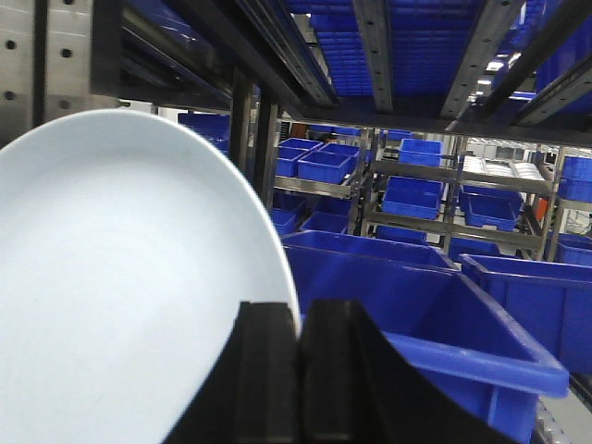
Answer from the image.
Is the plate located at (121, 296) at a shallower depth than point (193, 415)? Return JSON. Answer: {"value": false}
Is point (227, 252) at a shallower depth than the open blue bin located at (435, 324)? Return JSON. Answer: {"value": true}
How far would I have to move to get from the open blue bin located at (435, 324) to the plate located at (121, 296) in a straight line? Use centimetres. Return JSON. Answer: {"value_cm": 65.8}
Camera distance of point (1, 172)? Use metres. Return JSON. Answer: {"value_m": 0.158}
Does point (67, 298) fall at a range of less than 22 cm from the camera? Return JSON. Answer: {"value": true}
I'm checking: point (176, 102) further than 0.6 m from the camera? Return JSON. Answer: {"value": true}
